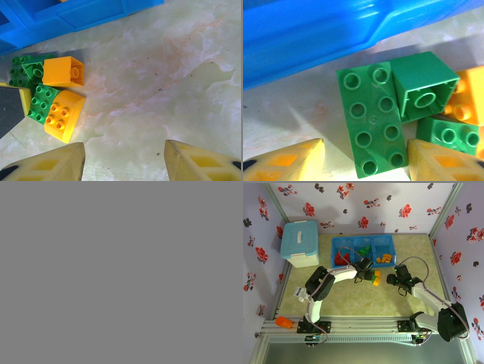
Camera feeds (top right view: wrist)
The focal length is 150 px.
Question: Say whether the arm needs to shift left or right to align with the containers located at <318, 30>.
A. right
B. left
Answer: B.

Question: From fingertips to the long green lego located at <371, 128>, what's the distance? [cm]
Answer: 1.5 cm

